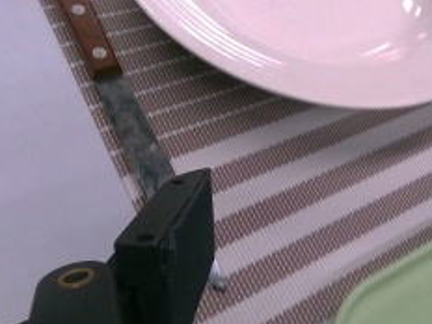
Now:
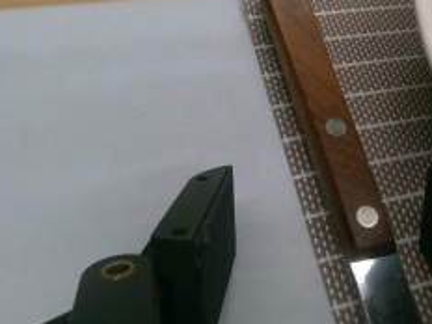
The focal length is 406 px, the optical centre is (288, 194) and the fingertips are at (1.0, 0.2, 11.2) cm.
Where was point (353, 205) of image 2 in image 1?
[89, 47]
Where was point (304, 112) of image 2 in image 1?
[60, 6]
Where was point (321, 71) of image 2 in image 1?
out of view
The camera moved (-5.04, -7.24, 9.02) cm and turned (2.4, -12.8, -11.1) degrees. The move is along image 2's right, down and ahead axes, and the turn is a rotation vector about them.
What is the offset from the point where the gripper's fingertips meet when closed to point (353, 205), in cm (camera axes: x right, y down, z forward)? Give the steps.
Same point in image 1: (89, 47)
Lens distortion: small
Without the rotation = (89, 47) rotated by (-2.4, 12.8, 11.1) degrees = (220, 51)
Parallax in y = 51 - 205 = -154 px
Pixels from centre = 51 - 194 = -143 px
Depth = (focal length * move down - pixels from centre * move ahead) / parallax = (406 * (-7.24) - (-143) * 9.02) / (-154) = (-2939.44 - (-1289.86)) / (-154) = -1649.58 / (-154) = 10.7 cm
Right of the camera = (x - centre x) * depth / focal length = (353 - 288) * 10.7 / 406 = 1.7 cm
Down from the camera = (y - centre y) * depth / focal length = (205 - 194) * 10.7 / 406 = 0.3 cm
From the fingertips = (right, down, depth) - fingertips = (1.7, 0.3, 10.7) - (1.0, 0.2, 11.2) = (0.7, 0.1, -0.5) cm
Between the fingers? yes
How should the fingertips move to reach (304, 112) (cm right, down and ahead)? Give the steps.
Same point in image 1: (60, 6)
Lens distortion: small
Without the rotation = (60, 6) rotated by (-2.4, 12.8, 11.1) degrees = (204, 13)
Parallax in x = 204 - 304 = -100 px
Pixels from centre = 204 - 288 = -84 px
Depth = (focal length * move right - pixels from centre * move ahead) / parallax = (406 * (-5.04) - (-84) * 9.02) / (-100) = (-2046.24 - (-757.68)) / (-100) = -1288.56 / (-100) = 12.9 cm
Right of the camera = (x - centre x) * depth / focal length = (304 - 288) * 12.9 / 406 = 0.5 cm
Down from the camera = (y - centre y) * depth / focal length = (112 - 194) * 12.9 / 406 = -2.6 cm
From the fingertips = (right, down, depth) - fingertips = (0.5, -2.6, 12.9) - (1.0, 0.2, 11.2) = (-0.5, -2.8, 1.7) cm
Between the fingers? no
